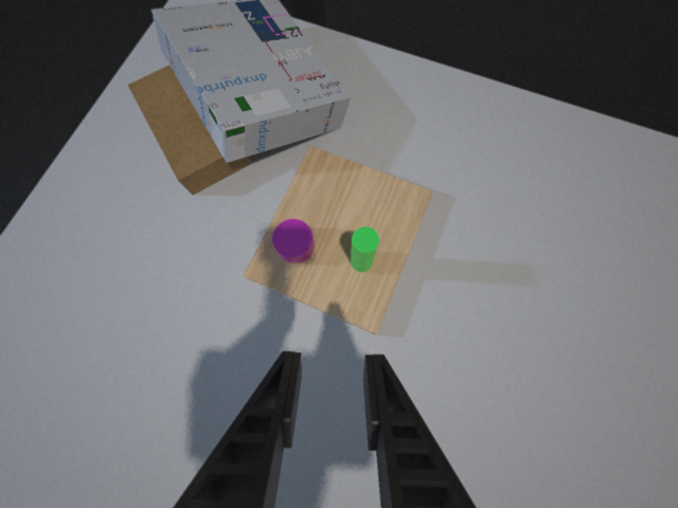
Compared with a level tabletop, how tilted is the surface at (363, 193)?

0 degrees

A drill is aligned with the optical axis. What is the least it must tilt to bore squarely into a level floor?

16 degrees

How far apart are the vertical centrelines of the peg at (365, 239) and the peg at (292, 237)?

48 millimeters

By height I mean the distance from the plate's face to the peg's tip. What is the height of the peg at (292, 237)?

16 millimeters

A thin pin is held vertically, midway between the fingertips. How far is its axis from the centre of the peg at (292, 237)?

83 millimeters

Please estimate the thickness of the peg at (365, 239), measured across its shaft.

15 millimeters

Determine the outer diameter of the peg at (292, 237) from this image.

27 millimeters

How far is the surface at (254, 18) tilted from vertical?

72 degrees

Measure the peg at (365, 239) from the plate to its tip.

50 millimeters

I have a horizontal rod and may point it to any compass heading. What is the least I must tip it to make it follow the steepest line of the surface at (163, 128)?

0 degrees

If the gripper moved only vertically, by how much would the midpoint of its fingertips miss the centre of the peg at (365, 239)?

66 millimeters

